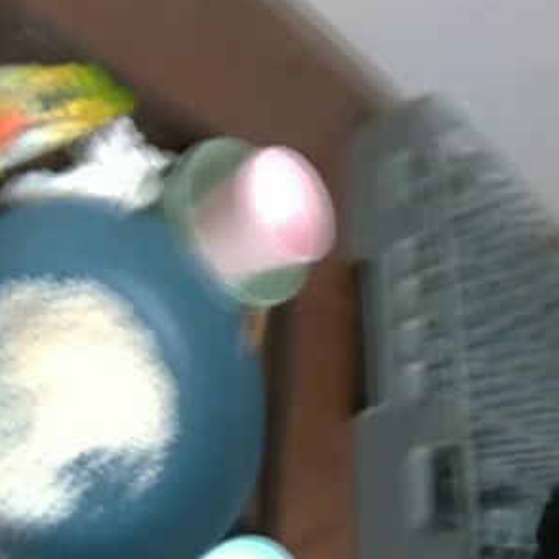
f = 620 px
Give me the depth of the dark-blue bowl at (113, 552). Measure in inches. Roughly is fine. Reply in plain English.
The dark-blue bowl at (113, 552) appears at a camera distance of 13 in.
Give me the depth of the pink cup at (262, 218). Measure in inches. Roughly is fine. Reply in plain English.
The pink cup at (262, 218) appears at a camera distance of 15 in.
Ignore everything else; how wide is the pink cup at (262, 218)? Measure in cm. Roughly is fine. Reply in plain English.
In reality, the pink cup at (262, 218) is 9 cm wide.
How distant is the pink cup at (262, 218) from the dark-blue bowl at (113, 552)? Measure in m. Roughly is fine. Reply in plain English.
The estimated distance from the pink cup at (262, 218) to the dark-blue bowl at (113, 552) is 0.21 m.
